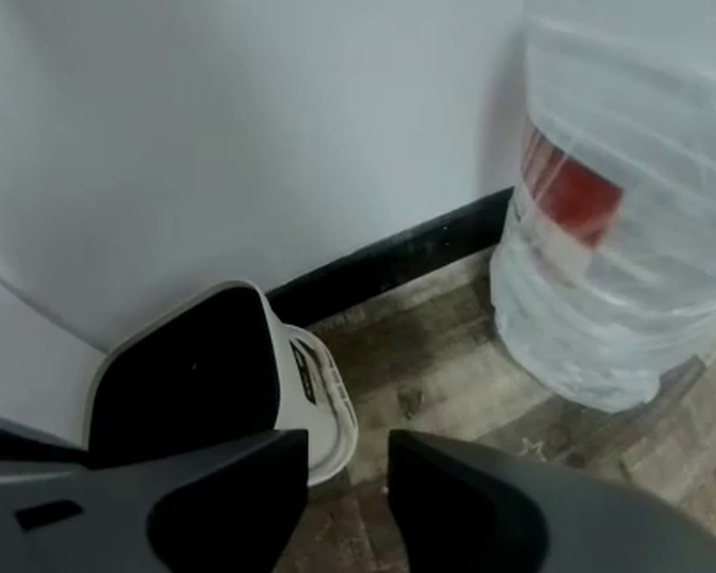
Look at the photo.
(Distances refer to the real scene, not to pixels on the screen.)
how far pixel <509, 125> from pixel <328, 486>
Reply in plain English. About 49.1 cm, straight-line.
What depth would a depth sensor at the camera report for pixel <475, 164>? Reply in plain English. I'd say 30.3 cm.
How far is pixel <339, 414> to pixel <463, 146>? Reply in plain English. Looks like 32.7 cm.
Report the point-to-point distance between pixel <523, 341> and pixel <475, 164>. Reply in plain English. 21.6 cm or so.
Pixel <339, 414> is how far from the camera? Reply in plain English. Somewhere near 25.7 cm.
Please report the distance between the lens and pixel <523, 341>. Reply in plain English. Pixel <523, 341> sits about 26.6 cm away.
